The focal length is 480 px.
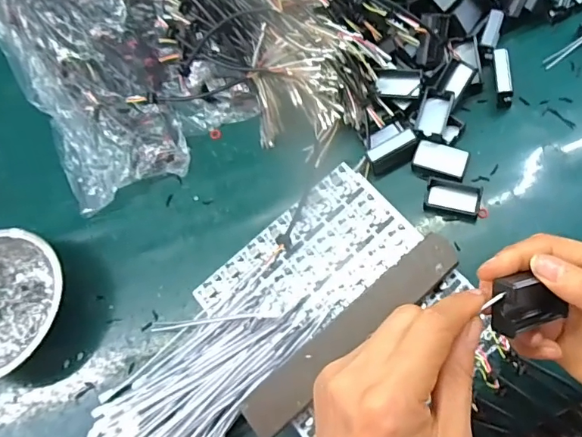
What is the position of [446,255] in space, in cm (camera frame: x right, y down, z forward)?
(13.0, 3.0, 37.8)

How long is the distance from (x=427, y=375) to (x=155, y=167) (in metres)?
0.384

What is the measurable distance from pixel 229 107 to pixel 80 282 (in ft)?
0.733

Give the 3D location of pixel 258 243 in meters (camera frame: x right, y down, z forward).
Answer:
(-0.024, 0.021, 0.447)

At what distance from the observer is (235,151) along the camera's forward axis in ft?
1.697

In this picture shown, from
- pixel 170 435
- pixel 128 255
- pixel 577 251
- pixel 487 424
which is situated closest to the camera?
pixel 577 251

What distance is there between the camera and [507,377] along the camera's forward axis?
374 mm

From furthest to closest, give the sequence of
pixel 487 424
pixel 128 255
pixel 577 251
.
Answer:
pixel 128 255, pixel 487 424, pixel 577 251

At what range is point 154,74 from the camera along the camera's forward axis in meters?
0.535

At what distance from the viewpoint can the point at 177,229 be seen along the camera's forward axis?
50.3 centimetres

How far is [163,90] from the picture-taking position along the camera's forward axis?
1.773 ft

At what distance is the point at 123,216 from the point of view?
1.720 ft

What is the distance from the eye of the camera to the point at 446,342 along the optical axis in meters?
0.217

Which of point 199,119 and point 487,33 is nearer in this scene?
point 487,33

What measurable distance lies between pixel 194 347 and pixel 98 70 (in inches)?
11.89

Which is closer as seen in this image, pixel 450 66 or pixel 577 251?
pixel 577 251

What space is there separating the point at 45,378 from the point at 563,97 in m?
0.559

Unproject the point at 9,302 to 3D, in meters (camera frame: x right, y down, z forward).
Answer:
(-0.250, 0.074, 0.512)

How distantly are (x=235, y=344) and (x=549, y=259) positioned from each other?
10.05 inches

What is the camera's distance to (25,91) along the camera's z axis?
0.564 m

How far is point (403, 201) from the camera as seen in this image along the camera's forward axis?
45.4cm

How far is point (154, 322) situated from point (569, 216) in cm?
39.8

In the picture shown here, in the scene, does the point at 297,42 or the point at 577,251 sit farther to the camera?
the point at 297,42
